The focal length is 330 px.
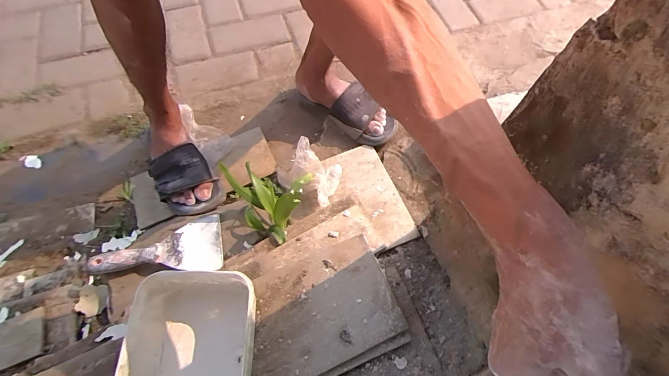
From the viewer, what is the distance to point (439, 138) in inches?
7.70

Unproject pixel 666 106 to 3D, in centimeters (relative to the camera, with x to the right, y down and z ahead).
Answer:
(17.7, -4.4, 17.5)

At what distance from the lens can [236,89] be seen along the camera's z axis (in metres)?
0.811

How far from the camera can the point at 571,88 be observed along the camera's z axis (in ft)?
0.727

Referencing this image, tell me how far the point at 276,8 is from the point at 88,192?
2.200 ft

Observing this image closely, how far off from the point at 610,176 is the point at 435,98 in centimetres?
13.0

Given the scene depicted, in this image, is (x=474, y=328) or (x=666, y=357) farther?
(x=474, y=328)

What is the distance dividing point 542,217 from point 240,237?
472 millimetres

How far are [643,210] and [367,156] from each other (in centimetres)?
50.1

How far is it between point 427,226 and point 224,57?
0.670 metres

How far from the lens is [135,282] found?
1.800 ft

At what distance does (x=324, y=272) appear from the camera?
0.489 metres

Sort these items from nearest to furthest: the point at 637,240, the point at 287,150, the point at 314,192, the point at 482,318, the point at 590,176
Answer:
the point at 637,240 → the point at 590,176 → the point at 482,318 → the point at 314,192 → the point at 287,150

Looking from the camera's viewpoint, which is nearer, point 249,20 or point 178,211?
point 178,211

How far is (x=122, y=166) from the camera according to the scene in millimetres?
746

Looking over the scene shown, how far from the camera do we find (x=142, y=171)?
73.0 cm

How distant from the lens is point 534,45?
2.879 ft

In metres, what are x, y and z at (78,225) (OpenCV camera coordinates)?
(-0.525, 0.077, 0.672)

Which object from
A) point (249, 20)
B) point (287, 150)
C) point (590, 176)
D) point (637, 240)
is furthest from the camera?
point (249, 20)

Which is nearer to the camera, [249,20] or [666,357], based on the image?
[666,357]

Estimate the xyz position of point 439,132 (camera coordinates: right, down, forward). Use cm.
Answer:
(6.2, -3.3, 19.5)

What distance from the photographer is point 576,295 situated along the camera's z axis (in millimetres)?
166

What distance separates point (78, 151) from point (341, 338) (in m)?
0.729
